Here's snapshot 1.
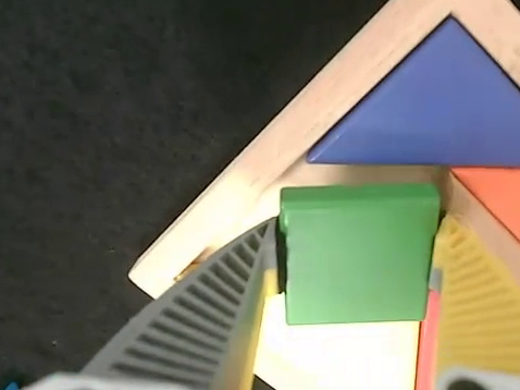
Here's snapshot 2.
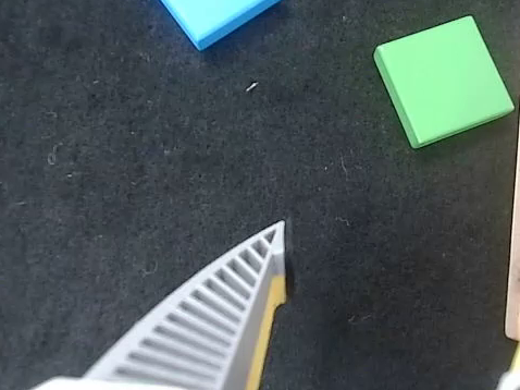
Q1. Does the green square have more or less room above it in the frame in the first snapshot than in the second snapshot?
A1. more

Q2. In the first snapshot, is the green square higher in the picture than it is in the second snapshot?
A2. no

